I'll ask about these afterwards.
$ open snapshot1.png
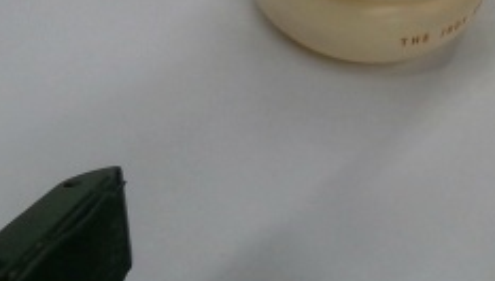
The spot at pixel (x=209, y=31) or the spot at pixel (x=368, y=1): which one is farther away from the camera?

The spot at pixel (x=209, y=31).

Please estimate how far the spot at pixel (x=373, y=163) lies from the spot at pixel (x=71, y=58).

129 millimetres.

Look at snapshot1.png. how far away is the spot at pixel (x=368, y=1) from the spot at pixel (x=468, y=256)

94 millimetres.

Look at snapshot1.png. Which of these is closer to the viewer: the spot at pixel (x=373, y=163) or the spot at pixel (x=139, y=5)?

The spot at pixel (x=373, y=163).

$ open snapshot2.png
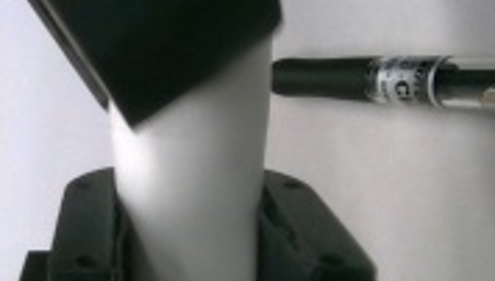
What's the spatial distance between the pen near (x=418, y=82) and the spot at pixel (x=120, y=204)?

90 millimetres.

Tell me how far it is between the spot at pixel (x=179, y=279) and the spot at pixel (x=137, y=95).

34 millimetres.

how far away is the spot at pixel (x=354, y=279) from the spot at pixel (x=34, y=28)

369 millimetres.

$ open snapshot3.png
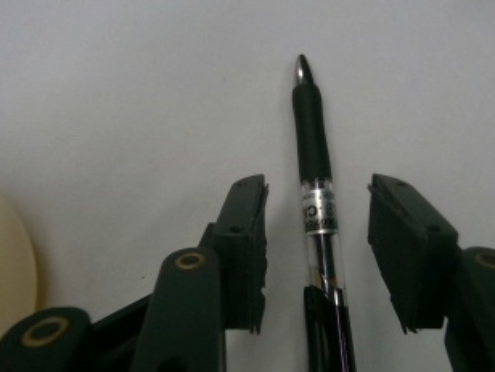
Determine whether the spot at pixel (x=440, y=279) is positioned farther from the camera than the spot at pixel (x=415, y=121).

No.

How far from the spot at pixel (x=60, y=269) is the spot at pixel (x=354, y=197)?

112 millimetres.

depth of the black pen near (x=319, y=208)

119 millimetres.

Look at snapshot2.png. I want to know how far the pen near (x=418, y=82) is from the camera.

153 millimetres.

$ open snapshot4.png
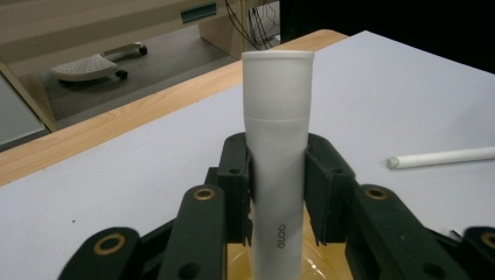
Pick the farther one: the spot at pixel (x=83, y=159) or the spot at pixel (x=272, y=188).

The spot at pixel (x=83, y=159).

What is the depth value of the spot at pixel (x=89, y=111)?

1421 millimetres.

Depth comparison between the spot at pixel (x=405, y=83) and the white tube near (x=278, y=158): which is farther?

The spot at pixel (x=405, y=83).

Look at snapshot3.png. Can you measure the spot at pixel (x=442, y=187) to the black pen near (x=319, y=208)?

50 millimetres.

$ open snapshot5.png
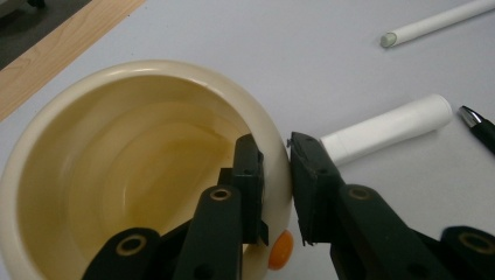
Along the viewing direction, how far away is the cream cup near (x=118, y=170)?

158 millimetres.

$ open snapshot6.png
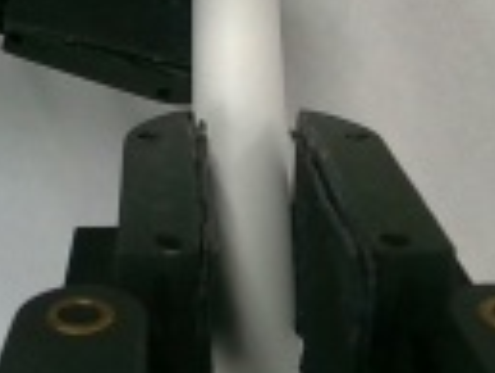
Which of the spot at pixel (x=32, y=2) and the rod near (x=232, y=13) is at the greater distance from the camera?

The spot at pixel (x=32, y=2).

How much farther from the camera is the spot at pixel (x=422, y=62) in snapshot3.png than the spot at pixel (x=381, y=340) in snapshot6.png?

68 millimetres.

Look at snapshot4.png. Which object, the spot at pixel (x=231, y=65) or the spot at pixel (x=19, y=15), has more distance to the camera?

The spot at pixel (x=19, y=15).

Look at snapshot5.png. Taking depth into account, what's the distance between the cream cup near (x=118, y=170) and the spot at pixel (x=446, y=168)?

220 millimetres.

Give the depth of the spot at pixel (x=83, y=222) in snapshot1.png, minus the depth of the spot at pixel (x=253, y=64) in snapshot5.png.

-152 millimetres.

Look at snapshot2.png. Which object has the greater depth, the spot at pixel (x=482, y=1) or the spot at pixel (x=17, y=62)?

The spot at pixel (x=17, y=62).

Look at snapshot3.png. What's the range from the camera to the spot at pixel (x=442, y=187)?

125 millimetres.

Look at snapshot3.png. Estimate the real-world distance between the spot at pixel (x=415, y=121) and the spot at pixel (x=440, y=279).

83 millimetres.

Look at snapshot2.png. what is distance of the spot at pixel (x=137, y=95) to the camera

64 millimetres.

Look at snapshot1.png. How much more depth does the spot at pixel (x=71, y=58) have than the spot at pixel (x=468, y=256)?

48 millimetres.

